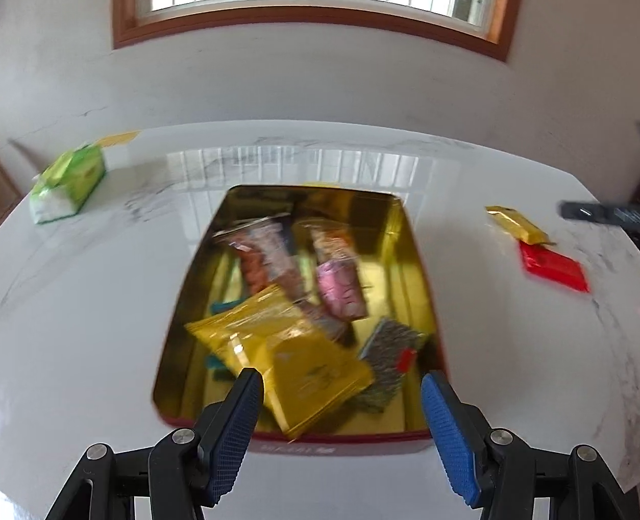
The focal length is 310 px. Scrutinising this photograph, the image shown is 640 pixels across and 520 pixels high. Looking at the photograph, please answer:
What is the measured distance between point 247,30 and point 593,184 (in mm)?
1952

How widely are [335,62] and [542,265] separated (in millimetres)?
1014

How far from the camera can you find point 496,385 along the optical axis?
212mm

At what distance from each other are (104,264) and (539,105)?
160.7cm

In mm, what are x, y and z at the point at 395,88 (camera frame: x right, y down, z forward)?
(275, -666, 1049)

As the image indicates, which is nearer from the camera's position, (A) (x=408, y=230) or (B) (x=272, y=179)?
(A) (x=408, y=230)

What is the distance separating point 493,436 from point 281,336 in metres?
0.13

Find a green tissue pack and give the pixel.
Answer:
(66, 187)

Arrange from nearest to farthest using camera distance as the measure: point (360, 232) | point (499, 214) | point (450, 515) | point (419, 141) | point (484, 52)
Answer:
point (450, 515)
point (360, 232)
point (499, 214)
point (419, 141)
point (484, 52)

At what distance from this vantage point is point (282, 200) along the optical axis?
317 mm

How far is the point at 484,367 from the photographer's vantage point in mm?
224

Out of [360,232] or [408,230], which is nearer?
[408,230]

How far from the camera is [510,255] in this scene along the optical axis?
1.108 feet

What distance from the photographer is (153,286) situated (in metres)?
0.27

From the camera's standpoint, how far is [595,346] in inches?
9.38

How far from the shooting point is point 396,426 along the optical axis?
0.19 m

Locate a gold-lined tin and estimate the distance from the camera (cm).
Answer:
[403,273], 27.8 cm

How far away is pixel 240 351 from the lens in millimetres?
163

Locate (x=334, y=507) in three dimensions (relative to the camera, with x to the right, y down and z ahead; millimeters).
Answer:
(6, 149, 147)
